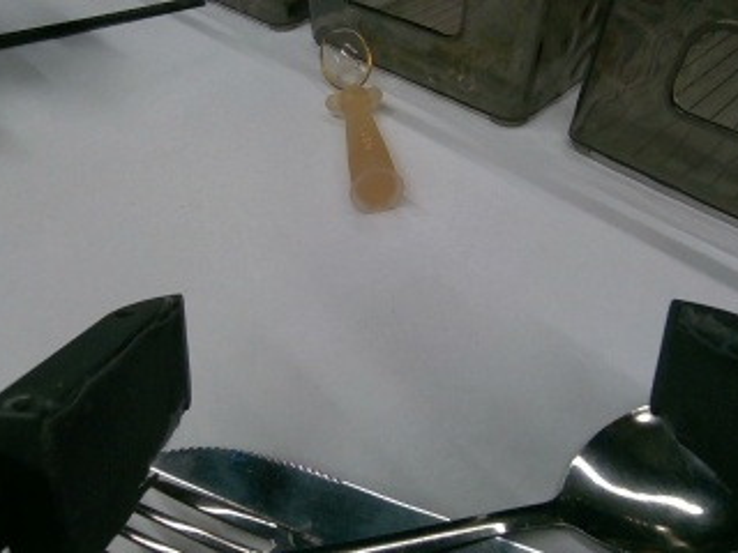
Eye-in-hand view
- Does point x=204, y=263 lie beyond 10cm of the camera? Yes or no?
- yes
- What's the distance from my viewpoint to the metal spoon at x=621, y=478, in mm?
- ~121mm
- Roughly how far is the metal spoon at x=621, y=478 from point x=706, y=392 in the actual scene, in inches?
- ~2.1in
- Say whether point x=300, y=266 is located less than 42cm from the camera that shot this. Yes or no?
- yes
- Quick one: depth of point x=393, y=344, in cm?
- ~15.7cm
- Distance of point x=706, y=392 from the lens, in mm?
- ~77mm
